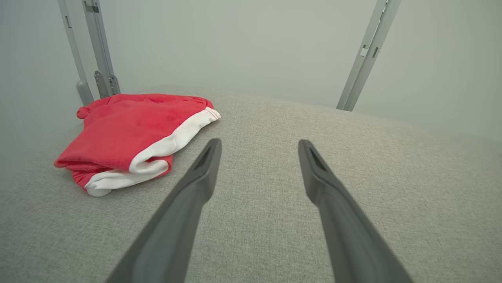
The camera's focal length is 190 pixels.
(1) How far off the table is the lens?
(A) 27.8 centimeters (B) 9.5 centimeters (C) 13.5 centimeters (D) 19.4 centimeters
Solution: (D) 19.4 centimeters
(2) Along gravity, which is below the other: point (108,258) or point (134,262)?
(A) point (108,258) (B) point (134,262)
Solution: (A) point (108,258)
